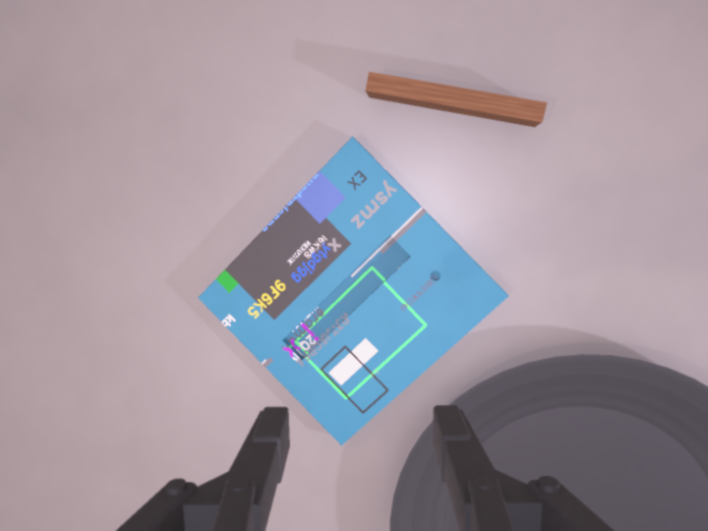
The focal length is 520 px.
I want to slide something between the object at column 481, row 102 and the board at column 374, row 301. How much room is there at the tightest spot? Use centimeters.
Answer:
2.5 centimeters
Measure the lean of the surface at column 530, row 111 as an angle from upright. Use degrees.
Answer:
90 deg
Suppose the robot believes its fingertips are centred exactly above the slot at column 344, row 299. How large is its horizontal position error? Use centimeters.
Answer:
3.2 centimeters
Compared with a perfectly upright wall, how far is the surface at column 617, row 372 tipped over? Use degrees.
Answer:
68 deg
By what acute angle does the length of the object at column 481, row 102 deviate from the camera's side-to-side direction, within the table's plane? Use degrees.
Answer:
11 deg
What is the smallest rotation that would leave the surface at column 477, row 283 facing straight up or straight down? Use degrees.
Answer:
0 deg
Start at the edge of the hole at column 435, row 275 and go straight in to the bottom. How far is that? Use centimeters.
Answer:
0.4 centimeters
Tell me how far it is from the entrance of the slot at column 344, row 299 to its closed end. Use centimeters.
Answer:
0.6 centimeters
